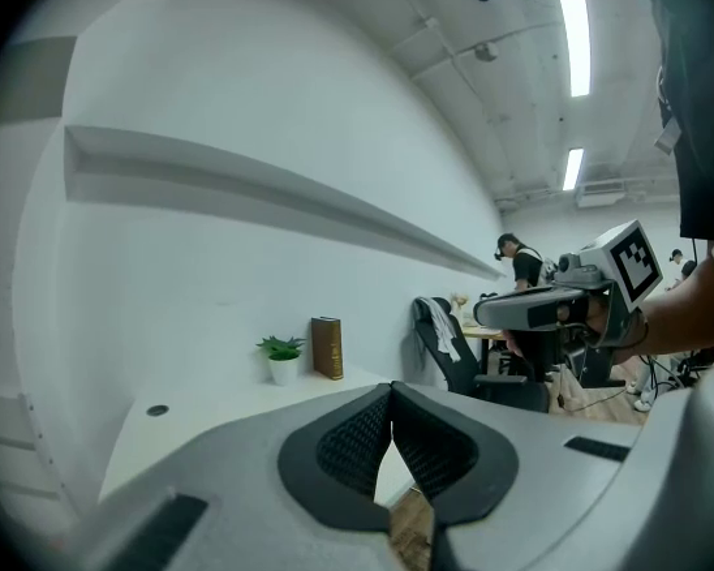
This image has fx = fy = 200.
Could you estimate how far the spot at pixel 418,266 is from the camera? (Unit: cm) 142.5 centimeters
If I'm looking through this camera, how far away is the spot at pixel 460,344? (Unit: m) 1.243 meters
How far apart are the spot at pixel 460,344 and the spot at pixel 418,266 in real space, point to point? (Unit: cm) 65.3 centimeters
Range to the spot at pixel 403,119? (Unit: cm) 114.3 centimeters
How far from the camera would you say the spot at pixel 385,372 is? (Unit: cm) 111.6 centimeters
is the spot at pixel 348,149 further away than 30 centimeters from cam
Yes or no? Yes
